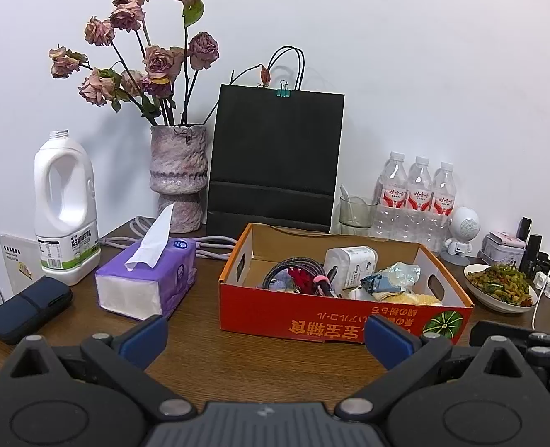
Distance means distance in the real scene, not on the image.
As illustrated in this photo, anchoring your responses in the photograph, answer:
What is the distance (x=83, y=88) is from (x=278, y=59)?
16.75 inches

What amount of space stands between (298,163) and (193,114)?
303 millimetres

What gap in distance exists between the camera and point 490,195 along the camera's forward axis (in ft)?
2.194

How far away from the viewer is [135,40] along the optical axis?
65.0 centimetres

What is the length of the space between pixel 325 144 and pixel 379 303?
0.347 metres

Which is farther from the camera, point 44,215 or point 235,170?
point 235,170

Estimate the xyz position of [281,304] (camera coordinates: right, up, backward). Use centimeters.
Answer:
(0.7, -9.3, -34.8)

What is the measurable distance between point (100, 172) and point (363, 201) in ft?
2.355

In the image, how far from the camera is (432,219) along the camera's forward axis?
2.159ft

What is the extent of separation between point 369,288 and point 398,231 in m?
0.331

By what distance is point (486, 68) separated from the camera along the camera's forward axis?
1.882 feet

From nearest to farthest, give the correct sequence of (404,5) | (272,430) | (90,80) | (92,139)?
(272,430) < (90,80) < (404,5) < (92,139)

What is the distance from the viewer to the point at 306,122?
581 mm

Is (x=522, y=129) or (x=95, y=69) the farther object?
(x=522, y=129)

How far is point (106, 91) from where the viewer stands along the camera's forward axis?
48.9 cm

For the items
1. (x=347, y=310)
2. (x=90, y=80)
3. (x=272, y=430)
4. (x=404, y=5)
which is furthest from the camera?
(x=404, y=5)

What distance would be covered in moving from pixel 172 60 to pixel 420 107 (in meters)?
0.545

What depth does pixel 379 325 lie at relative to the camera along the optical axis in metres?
0.124

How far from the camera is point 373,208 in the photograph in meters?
0.673

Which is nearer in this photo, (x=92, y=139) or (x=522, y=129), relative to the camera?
(x=522, y=129)

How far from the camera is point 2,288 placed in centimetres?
99.1

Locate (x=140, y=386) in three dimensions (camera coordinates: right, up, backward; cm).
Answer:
(-3.3, -3.9, -6.2)

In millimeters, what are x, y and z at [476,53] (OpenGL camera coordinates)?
(505, 433, -566)
